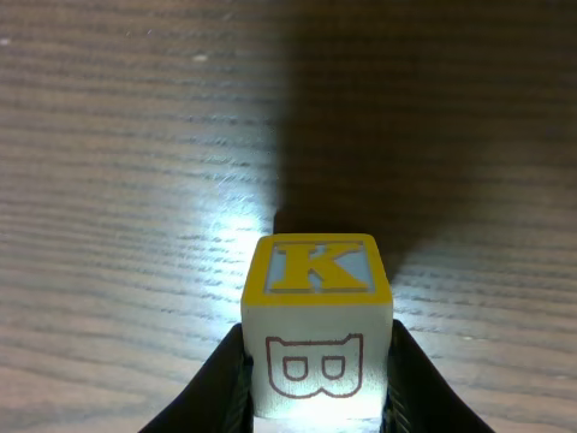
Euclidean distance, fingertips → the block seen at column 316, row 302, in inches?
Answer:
1.1 in
